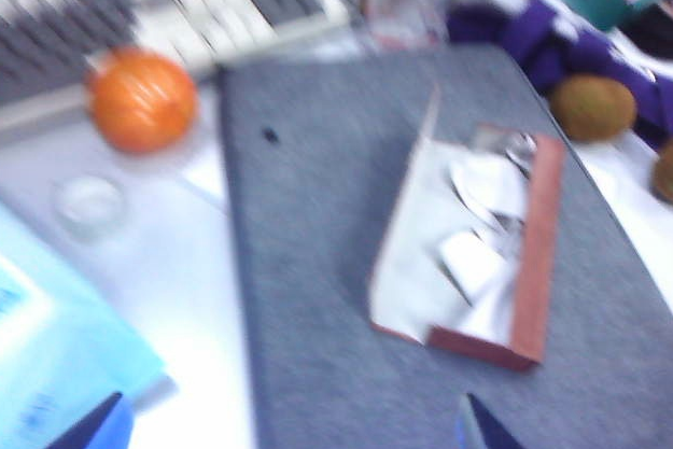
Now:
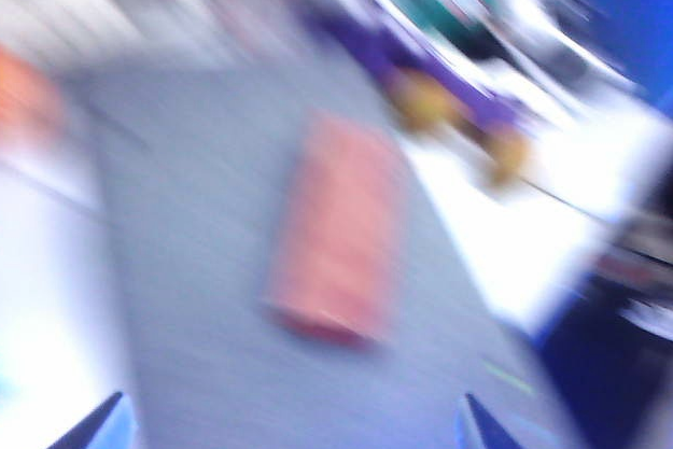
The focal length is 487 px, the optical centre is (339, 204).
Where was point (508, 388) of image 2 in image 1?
out of view
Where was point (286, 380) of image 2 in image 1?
[432, 400]
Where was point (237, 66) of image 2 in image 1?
[367, 56]
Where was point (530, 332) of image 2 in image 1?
out of view
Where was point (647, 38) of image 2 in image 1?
out of view
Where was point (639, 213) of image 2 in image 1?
out of view
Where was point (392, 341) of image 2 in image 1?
[551, 365]
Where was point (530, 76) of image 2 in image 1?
out of view
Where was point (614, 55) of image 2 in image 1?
out of view
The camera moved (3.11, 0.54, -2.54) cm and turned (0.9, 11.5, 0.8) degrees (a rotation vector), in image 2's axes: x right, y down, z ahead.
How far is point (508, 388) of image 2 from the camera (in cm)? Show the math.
In image 1: out of view, so can't triangulate
Depth by eye ≈ 33.5 cm
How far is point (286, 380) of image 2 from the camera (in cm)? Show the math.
In image 1: (432, 400)
Lens distortion: small
Without the rotation = (432, 400) rotated by (-0.9, -11.5, -0.8) degrees = (336, 405)
Parallax in x = 336 - 286 = 50 px
Pixels from centre = 336 - 339 = -3 px
Depth = (focal length * move right - pixels from centre * move ahead) / parallax = (487 * 3.11 - (-3) * (-2.54)) / 50 = (1514.57 - 7.62) / 50 = 1506.95 / 50 = 30.1 cm
